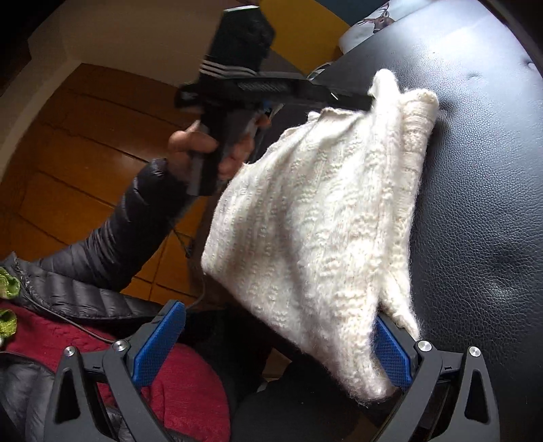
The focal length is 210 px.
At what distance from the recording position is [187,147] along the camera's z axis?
22.0 cm

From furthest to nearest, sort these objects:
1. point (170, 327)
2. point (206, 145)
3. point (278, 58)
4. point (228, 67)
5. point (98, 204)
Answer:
point (98, 204) > point (278, 58) > point (206, 145) > point (228, 67) > point (170, 327)

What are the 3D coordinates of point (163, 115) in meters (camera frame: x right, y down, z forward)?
(-0.877, -0.989, 1.354)

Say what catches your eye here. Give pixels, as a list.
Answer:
- sweater (316, 218)

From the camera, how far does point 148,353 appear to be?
0.062 metres

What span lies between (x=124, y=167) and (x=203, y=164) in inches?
58.30

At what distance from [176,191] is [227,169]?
0.319 feet

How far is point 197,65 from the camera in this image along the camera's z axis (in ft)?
3.584

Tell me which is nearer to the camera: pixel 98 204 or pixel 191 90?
pixel 191 90

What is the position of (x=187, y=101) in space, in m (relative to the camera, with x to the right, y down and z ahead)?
(-0.086, -0.139, 0.173)

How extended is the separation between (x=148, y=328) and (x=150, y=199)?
0.252 meters

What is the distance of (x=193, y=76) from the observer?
121.2cm

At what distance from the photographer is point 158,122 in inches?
52.60

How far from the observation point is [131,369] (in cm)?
5.1

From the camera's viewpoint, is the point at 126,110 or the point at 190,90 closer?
the point at 190,90

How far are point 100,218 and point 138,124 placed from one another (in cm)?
79.6

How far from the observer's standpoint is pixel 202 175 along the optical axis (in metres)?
0.238

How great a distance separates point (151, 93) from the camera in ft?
4.213
